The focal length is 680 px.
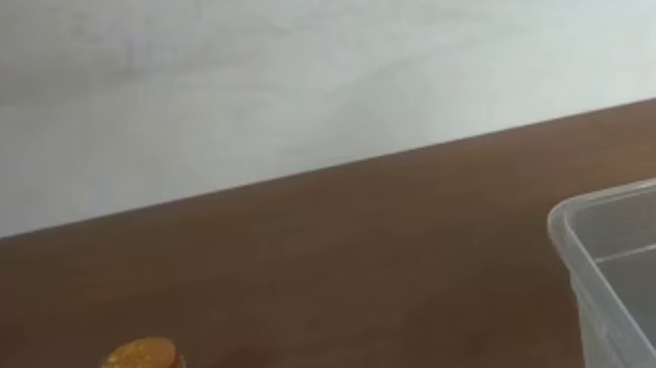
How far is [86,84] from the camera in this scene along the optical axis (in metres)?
0.593

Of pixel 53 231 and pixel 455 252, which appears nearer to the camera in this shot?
pixel 455 252

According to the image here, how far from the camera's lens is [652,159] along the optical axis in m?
0.503

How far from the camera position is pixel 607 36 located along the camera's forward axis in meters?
0.584

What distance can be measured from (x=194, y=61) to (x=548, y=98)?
311 mm

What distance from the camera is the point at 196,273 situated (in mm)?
512

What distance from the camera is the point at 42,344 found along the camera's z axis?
1.559 ft

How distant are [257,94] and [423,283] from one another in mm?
252

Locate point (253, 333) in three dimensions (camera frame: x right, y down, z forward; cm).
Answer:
(-4.4, 9.3, 42.7)

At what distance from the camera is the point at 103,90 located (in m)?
0.596

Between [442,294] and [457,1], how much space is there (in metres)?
0.276

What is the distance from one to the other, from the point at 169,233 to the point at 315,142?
146mm

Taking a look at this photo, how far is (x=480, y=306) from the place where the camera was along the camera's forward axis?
393 millimetres

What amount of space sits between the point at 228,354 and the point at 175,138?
25.4 centimetres

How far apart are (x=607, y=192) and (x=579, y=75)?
0.349 metres

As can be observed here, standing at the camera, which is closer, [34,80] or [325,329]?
[325,329]

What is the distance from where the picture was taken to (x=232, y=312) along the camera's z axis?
45.2 centimetres

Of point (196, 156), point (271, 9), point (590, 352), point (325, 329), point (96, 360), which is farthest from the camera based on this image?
point (196, 156)

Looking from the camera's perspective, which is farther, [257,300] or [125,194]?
[125,194]

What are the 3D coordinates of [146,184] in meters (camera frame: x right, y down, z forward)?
(-0.155, 0.001, 0.632)

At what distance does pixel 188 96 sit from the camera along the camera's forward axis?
1.968 ft

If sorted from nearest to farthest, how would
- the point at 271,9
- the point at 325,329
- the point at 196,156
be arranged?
1. the point at 325,329
2. the point at 271,9
3. the point at 196,156

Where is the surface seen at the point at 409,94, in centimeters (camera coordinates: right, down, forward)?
(7.4, -7.9, 60.3)
